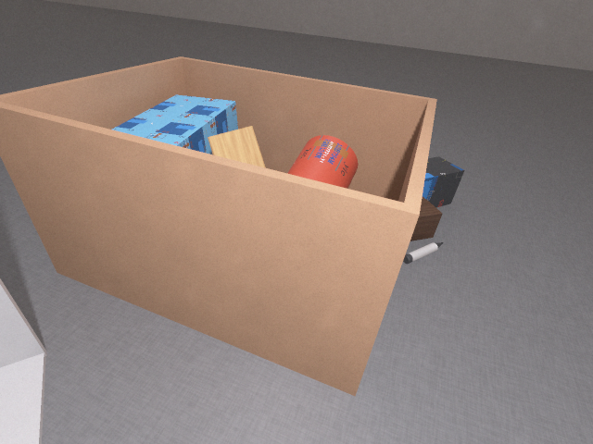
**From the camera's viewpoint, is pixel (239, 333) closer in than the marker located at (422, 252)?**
Yes.

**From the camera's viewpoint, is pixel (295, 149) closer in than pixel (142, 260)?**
No.

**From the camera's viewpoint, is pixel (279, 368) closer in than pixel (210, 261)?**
No.

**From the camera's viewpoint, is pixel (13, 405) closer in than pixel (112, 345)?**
Yes.

